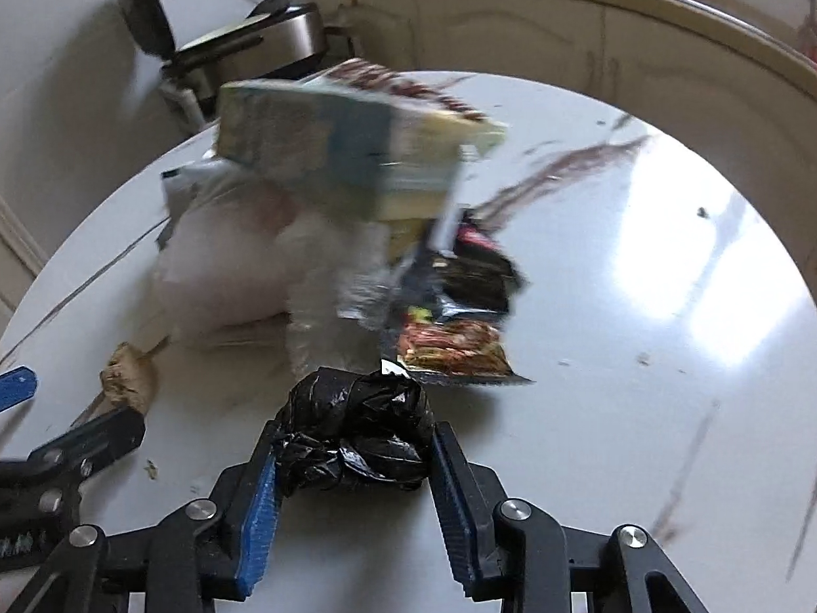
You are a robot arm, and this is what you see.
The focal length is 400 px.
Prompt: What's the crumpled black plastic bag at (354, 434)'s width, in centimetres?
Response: Roughly 4.2 centimetres.

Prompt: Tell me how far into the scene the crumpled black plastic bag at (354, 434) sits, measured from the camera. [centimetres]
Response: Roughly 11.0 centimetres.

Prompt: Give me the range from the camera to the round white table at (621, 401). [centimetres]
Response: Roughly 11.7 centimetres.

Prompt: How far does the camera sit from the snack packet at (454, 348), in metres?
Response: Roughly 0.116 metres.

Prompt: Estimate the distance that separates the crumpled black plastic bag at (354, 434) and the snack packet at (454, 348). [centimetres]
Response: Roughly 3.8 centimetres.

